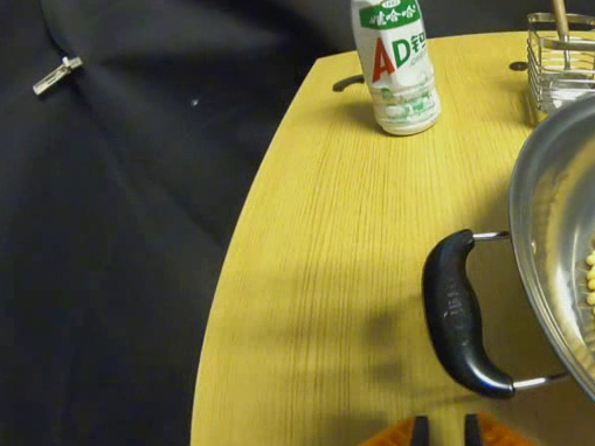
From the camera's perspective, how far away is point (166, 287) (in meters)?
0.683

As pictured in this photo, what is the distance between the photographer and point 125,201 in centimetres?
64.1

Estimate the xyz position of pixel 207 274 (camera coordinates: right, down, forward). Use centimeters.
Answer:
(-19.2, 11.4, 75.6)

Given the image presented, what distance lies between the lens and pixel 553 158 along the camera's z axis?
164 mm

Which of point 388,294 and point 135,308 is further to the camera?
point 135,308

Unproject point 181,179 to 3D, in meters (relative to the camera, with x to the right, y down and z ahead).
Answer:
(-0.233, -0.096, 0.711)

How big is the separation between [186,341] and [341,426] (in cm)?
58.6

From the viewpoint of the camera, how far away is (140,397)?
1.733 ft

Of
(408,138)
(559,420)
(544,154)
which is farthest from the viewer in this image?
(408,138)

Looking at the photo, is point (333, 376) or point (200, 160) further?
point (200, 160)

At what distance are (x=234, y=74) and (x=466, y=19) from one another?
16.41 inches

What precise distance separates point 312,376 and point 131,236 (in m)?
0.552

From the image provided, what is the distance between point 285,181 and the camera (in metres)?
0.345

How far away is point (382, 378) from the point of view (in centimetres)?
18.4

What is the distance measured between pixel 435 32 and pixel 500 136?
0.380 meters

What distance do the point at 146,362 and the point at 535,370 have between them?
62.5 centimetres

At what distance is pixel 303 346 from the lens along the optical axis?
0.218 meters

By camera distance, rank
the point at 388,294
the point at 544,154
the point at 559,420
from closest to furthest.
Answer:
the point at 559,420 → the point at 544,154 → the point at 388,294

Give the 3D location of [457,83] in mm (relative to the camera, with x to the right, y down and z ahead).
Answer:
(171, -191, 381)

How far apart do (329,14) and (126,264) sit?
0.573 meters

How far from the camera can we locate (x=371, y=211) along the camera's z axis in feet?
0.913

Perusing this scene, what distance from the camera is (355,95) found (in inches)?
16.97

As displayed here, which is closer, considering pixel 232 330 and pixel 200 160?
pixel 232 330
